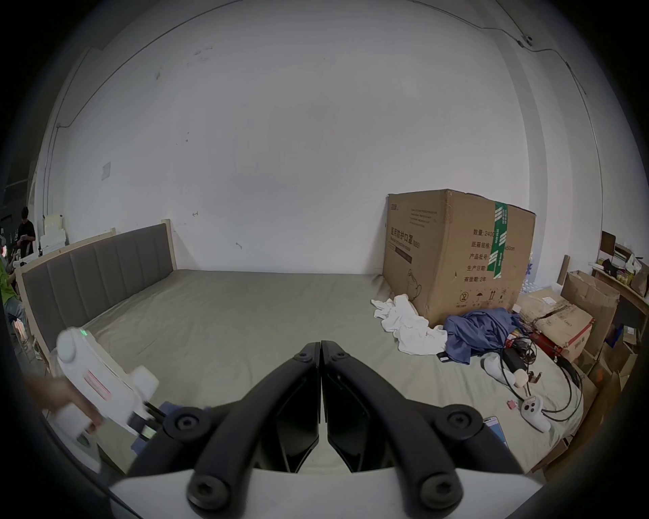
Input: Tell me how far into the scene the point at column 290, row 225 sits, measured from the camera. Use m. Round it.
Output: ~1.13 m.
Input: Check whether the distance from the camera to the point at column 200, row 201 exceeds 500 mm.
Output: Yes.
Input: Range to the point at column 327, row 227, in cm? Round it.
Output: ~113 cm.
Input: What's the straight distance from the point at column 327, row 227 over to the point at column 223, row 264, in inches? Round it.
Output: ~29 in.
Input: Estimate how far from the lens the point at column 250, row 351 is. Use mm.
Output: ~511 mm.
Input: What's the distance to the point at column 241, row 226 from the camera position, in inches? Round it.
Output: ~44 in.
